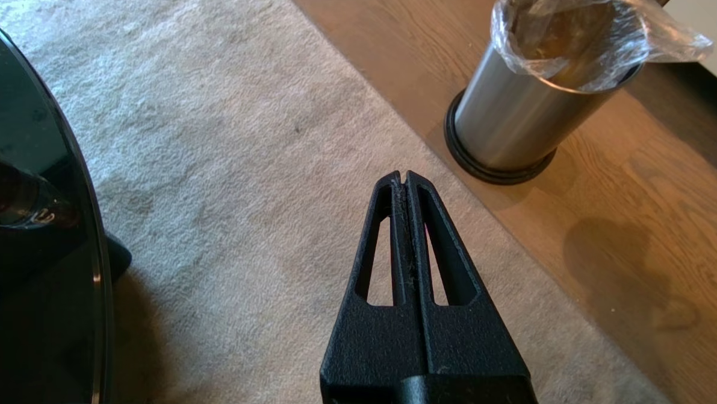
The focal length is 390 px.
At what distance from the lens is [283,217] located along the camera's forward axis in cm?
75.0

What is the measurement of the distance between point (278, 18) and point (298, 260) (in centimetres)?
55.2

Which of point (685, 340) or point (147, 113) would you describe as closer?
point (685, 340)

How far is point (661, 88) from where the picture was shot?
841mm

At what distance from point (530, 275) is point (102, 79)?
95.2 cm

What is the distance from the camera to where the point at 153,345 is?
2.242ft

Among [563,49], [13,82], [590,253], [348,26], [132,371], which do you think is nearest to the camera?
[13,82]

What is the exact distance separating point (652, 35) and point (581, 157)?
0.32 meters

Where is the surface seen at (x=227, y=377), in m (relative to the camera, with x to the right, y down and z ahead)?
(-0.221, 0.297, 0.666)

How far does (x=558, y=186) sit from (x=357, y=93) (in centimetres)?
45.2

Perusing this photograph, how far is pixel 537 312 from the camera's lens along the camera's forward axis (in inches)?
27.44

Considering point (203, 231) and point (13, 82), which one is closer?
point (13, 82)

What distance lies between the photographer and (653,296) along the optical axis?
706mm

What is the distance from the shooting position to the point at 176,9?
2.957 ft

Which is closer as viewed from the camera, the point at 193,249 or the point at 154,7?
the point at 193,249

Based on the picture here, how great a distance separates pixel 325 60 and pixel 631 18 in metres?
0.56

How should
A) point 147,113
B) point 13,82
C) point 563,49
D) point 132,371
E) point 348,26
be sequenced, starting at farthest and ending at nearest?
point 348,26 > point 147,113 > point 132,371 > point 563,49 > point 13,82

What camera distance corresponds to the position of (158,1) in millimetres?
908

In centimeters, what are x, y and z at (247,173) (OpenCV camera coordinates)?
(-21.6, -5.5, 77.7)

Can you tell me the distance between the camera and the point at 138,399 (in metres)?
0.65

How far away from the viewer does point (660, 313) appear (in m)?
0.70

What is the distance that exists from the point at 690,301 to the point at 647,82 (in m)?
0.47

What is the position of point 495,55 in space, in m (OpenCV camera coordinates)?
(0.191, -0.204, 0.548)
